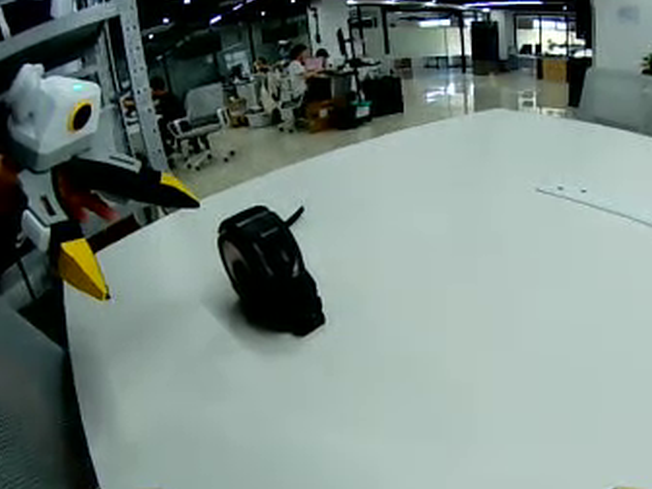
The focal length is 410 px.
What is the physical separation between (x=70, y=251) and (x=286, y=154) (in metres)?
3.963

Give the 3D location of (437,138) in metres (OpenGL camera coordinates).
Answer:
(0.222, 0.223, -0.807)

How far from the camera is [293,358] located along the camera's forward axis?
29.0cm

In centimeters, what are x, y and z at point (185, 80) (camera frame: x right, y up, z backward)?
(-224.6, 258.9, -582.8)

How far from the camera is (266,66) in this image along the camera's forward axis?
5.725 m

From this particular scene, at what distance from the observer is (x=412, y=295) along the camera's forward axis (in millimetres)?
331

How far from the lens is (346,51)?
213.09 inches

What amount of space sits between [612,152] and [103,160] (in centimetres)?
81.1

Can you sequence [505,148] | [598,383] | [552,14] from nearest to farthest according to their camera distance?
1. [598,383]
2. [505,148]
3. [552,14]

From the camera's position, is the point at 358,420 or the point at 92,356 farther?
the point at 92,356

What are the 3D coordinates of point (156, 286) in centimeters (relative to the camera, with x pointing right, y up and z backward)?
(-19.4, -4.1, -43.9)

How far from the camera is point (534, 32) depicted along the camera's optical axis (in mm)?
5195

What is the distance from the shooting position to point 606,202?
437mm

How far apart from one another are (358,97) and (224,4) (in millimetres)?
3064

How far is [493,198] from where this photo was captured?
1.609 feet

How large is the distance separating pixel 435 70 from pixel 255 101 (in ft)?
8.689

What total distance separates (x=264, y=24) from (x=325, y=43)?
41.76 inches

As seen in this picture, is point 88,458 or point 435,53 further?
point 435,53

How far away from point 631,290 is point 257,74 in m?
6.015

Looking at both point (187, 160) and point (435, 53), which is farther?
point (435, 53)

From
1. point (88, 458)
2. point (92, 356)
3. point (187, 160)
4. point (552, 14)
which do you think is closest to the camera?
point (88, 458)

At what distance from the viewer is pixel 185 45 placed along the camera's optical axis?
570.9cm

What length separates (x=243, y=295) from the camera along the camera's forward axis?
353 mm
